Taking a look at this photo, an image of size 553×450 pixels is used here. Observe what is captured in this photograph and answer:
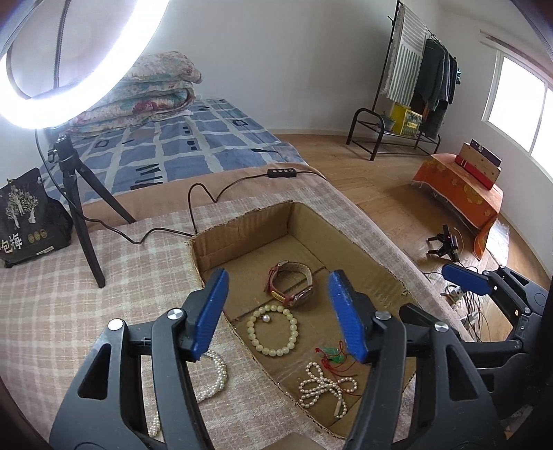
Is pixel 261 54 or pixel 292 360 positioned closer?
pixel 292 360

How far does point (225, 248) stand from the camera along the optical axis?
26.4 cm

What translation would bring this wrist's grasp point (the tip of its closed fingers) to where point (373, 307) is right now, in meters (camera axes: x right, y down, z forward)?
(0.042, 0.004, -0.050)

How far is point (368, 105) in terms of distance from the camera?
5.974ft

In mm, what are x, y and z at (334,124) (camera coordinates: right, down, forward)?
(542, -884, 1829)

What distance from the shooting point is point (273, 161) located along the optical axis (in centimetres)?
55.5

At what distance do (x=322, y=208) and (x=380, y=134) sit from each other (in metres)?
1.401

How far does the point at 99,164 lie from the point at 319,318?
0.671 m

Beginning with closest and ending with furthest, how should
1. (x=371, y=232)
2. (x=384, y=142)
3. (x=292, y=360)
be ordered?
(x=292, y=360)
(x=371, y=232)
(x=384, y=142)

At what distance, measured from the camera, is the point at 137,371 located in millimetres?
51

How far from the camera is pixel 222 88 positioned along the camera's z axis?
1209 millimetres

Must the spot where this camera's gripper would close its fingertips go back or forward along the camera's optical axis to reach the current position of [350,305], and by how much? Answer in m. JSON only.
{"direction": "back", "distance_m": 0.048}

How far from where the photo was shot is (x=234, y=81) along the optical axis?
47.85 inches

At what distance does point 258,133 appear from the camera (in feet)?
2.432

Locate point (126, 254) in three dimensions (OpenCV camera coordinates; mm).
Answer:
(-222, 53, 253)

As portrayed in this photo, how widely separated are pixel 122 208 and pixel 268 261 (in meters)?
0.248

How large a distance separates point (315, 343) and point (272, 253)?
0.137m

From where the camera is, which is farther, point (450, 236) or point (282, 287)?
point (450, 236)

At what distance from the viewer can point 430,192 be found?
4.128ft

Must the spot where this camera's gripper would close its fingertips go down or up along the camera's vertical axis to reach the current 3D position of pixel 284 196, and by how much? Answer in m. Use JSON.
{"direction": "up", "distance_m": 0.077}

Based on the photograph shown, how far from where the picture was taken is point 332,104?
5.453 ft

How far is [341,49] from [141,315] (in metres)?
2.003

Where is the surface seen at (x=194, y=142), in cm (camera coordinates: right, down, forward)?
(-26.3, -23.9, 61.0)

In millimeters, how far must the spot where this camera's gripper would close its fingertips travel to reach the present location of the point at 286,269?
140

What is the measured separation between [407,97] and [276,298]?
208.7 centimetres

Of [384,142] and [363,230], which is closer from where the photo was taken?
[363,230]

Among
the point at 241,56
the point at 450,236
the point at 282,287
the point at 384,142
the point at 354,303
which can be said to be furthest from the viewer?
the point at 384,142
